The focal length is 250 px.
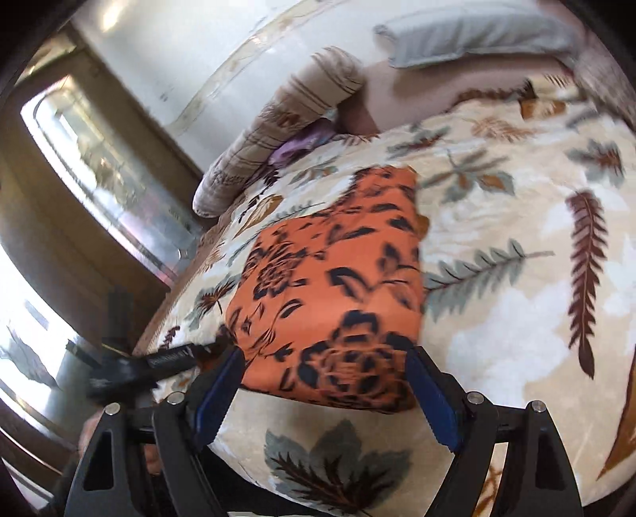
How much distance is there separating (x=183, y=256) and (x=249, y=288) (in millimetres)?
960

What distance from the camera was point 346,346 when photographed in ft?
0.491

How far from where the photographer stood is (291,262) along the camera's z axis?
10.04 inches

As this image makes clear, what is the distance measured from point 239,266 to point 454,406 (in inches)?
17.93

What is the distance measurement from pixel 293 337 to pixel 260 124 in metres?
0.584

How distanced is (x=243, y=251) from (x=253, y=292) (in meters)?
0.267

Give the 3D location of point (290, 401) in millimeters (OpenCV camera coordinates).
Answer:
(-30, 117, 211)

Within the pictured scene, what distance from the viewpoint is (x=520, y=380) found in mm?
114

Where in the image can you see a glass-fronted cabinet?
(99,166)

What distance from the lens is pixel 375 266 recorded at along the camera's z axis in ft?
0.592

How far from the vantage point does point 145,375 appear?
0.154 meters

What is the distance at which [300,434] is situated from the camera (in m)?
0.183

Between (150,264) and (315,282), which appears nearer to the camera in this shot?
(315,282)

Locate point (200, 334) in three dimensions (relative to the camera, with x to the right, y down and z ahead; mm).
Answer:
(-209, 95, 374)

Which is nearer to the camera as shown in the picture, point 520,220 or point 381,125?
point 520,220

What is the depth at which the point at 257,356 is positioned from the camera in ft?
0.634

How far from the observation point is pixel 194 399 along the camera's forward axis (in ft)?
0.231

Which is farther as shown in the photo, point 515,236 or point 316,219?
point 316,219
